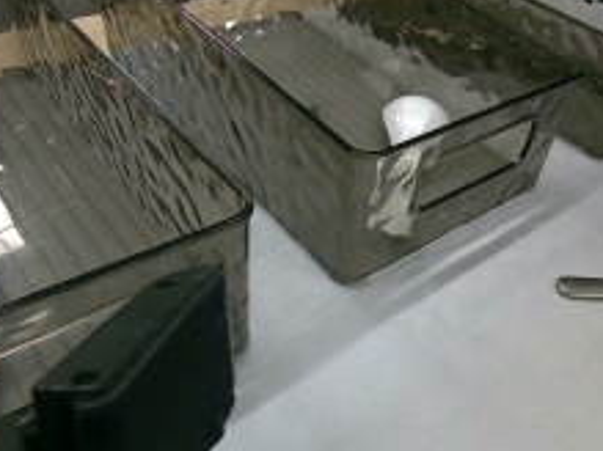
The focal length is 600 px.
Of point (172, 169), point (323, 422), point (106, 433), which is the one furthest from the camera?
point (172, 169)

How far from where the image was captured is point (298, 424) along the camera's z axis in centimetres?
22.8

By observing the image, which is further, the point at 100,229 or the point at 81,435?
the point at 100,229

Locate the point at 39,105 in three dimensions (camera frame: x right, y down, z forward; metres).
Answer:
(-0.145, -0.067, 0.373)

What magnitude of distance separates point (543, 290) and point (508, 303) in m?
0.023

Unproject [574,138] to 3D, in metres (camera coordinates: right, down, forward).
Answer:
(0.180, -0.058, 0.373)

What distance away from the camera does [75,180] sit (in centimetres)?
32.5

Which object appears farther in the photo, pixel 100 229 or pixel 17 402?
pixel 100 229

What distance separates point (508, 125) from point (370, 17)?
0.182 m

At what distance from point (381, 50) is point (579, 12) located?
0.199 metres

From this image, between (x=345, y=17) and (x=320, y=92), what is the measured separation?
7.5cm

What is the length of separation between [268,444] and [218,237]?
82mm

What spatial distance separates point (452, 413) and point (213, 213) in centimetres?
12.3

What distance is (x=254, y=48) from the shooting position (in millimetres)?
442

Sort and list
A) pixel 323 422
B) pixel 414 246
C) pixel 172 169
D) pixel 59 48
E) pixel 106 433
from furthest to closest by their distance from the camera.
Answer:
1. pixel 59 48
2. pixel 414 246
3. pixel 172 169
4. pixel 323 422
5. pixel 106 433

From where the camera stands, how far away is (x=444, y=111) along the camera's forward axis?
1.278 feet

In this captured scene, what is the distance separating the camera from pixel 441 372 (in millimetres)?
246

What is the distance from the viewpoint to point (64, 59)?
12.63 inches

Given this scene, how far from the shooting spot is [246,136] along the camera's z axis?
301 mm

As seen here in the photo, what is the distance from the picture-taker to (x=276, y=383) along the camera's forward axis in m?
0.241

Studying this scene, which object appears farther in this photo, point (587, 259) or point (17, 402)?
point (587, 259)

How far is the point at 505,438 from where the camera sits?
0.730 ft

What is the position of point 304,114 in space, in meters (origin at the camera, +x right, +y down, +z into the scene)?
(0.002, -0.045, 0.248)
